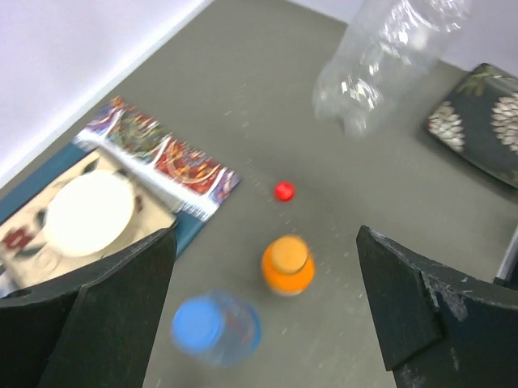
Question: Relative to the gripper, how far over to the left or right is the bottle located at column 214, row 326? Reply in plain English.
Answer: Around 3.3 centimetres to the left.

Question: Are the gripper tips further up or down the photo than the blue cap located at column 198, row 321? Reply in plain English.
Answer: The gripper tips are further up in the photo.

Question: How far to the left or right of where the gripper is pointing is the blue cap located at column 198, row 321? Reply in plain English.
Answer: Approximately 4.4 centimetres to the left.

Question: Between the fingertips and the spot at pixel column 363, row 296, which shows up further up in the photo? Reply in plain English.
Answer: In the photo, the fingertips appear further up.

